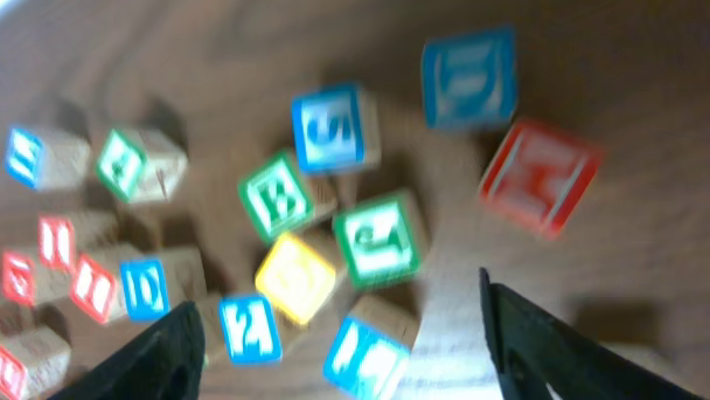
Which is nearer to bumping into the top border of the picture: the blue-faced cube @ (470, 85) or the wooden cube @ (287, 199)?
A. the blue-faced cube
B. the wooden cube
A

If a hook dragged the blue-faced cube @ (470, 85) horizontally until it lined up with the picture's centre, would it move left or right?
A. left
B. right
A

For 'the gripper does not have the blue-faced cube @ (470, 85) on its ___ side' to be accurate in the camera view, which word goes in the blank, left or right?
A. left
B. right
A

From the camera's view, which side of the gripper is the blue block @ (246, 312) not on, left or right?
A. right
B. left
A

